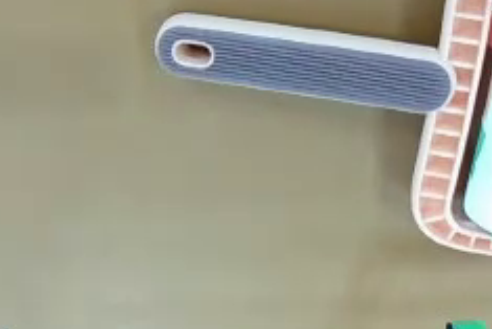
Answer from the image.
lens-to-lint roller @ 206,49 distance (centimeters) = 30
the lint roller @ 206,49 span (centimeters) = 12
